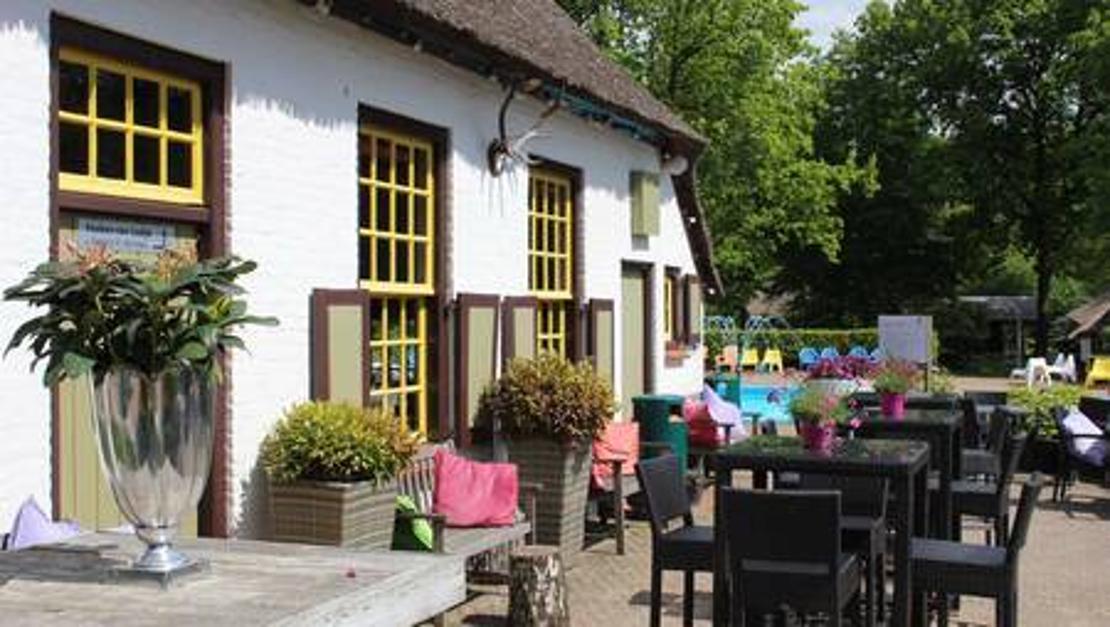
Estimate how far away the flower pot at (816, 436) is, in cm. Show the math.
Endpoints: (799, 434), (835, 434)
Real span ≈ 17.6 cm
Span in pixels = 835 - 799 = 36 px
Focal length ≈ 1280 px
Distance from the camera = focal length × real span / span in pixels = 1280 × 17.6 / 36 = 625.8 cm
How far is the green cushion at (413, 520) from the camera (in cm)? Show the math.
Endpoints: (408, 496), (408, 550)
Real span ≈ 30.9 cm
Span in pixels = 550 - 496 = 54 px
Distance from the camera = focal length × real span / span in pixels = 1280 × 30.9 / 54 = 732.4 cm
